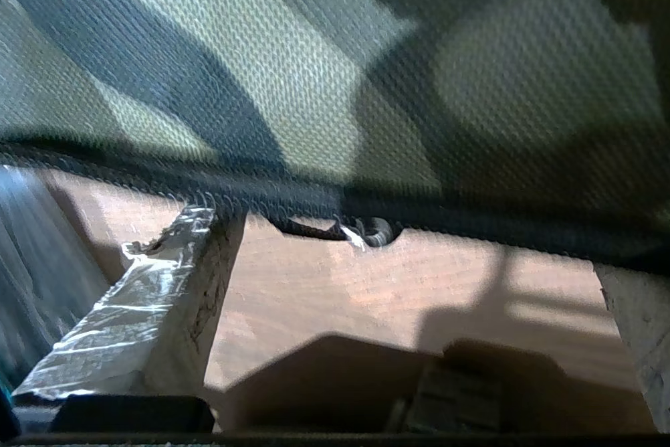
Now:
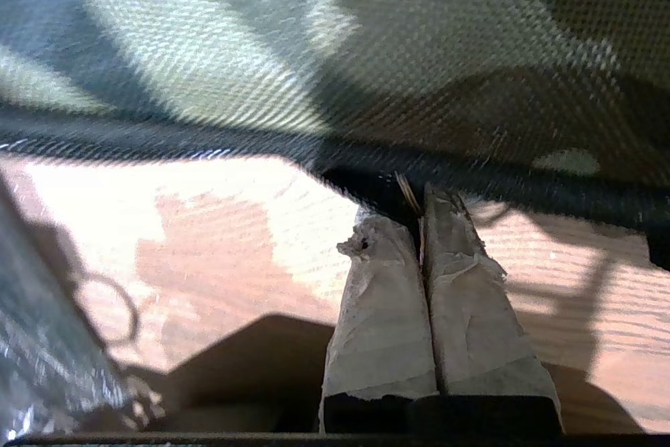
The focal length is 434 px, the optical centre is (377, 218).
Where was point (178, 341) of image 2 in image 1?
[234, 360]
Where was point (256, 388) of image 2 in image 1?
[311, 408]
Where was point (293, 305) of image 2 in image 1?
[350, 325]
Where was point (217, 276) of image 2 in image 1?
[274, 296]
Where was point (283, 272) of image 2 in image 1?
[340, 291]
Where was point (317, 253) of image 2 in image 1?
[376, 273]
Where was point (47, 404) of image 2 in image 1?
hidden
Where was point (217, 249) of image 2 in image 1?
[274, 270]
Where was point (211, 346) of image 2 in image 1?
[267, 365]
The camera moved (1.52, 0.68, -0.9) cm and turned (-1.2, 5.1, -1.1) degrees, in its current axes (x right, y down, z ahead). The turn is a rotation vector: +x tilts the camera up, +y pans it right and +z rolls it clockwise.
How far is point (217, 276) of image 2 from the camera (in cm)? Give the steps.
Same point in image 1: (274, 296)
Lens distortion: small
With the camera's turn undone = (274, 296) rotated by (1.2, -5.1, 1.1) degrees = (231, 286)
Parallax in x = 231 - 217 = 14 px
Pixels from centre = 231 - 377 = -146 px
Depth = (focal length · move right - pixels from centre · move ahead) / parallax = (434 · 1.52 - (-146) · (-0.9)) / 14 = (659.68 - 131.4) / 14 = 528.28 / 14 = 37.7 cm
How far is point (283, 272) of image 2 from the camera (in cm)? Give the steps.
Same point in image 1: (340, 291)
Lens distortion: small
With the camera's turn undone = (340, 291) rotated by (1.2, -5.1, 1.1) degrees = (300, 281)
Parallax in x = 300 - 283 = 17 px
Pixels from centre = 300 - 377 = -77 px
Depth = (focal length · move right - pixels from centre · move ahead) / parallax = (434 · 1.52 - (-77) · (-0.9)) / 17 = (659.68 - 69.3) / 17 = 590.38 / 17 = 34.7 cm
